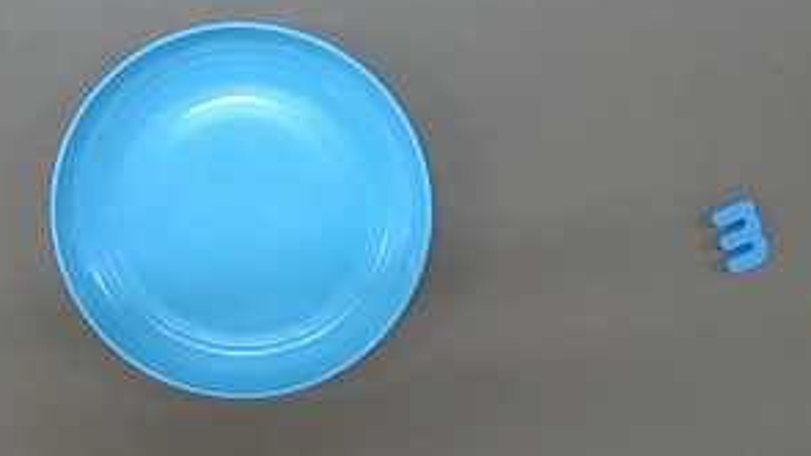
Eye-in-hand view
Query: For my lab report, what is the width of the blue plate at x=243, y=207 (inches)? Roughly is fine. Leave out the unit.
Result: 8
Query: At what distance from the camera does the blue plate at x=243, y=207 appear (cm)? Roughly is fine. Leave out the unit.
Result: 57
